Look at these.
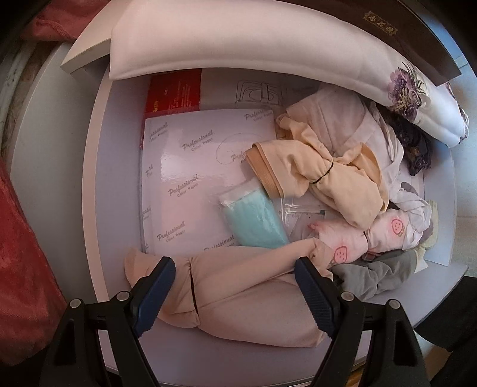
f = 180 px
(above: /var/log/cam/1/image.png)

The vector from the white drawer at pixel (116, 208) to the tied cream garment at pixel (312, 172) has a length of 17 cm.
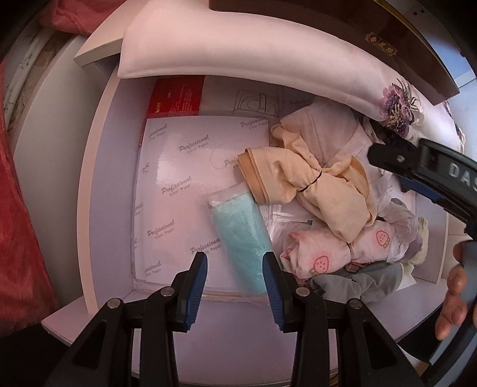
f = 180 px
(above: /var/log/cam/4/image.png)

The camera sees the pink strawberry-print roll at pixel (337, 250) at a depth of 19 cm.
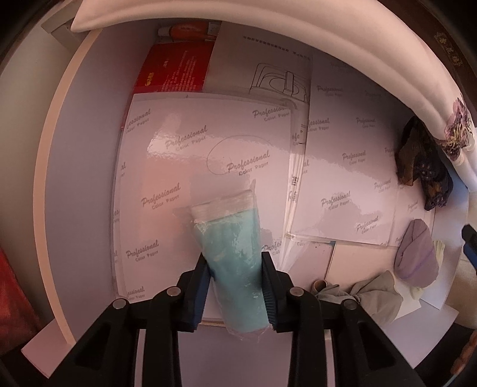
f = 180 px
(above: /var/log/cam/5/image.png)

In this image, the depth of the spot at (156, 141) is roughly 13 cm.
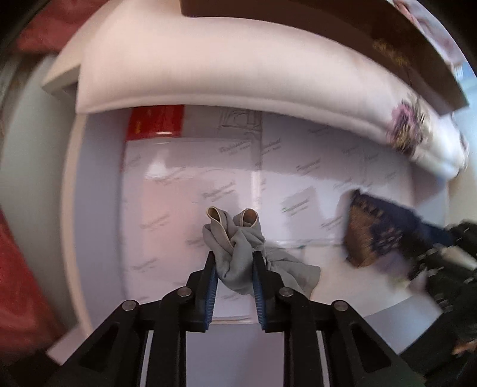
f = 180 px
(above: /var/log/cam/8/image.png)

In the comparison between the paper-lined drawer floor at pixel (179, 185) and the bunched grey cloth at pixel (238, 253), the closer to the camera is the bunched grey cloth.
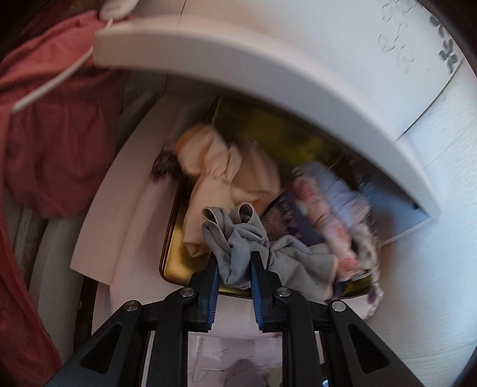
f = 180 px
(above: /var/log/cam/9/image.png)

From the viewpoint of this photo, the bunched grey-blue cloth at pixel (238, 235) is 12 cm away.
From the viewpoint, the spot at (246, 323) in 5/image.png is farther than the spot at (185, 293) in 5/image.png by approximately 3 cm.
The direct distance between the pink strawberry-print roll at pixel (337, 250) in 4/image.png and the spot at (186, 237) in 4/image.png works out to 18 cm.
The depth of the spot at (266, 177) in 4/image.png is 18 cm.
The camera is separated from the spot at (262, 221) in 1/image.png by 15 cm.
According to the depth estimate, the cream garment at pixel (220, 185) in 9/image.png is 17 cm from the camera.
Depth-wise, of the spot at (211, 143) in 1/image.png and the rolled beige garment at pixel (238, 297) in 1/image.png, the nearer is the rolled beige garment at pixel (238, 297) in 1/image.png.
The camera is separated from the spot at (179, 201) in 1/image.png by 18 cm.
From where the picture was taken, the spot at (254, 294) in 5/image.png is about 10 cm away.
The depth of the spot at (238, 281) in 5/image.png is 10 cm.
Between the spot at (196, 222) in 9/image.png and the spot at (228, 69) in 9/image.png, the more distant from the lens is the spot at (196, 222) in 9/image.png.
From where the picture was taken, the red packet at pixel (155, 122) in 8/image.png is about 15 cm away.
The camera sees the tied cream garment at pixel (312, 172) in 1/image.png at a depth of 14 cm.
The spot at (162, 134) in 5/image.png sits 13 cm from the camera.
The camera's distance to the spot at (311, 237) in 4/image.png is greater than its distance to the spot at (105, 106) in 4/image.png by 7 cm.
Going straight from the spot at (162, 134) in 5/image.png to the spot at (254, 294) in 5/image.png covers 14 cm.
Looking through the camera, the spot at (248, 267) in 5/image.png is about 10 cm away.
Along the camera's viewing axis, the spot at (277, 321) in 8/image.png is 6 cm out.
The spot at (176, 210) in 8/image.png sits 15 cm from the camera.
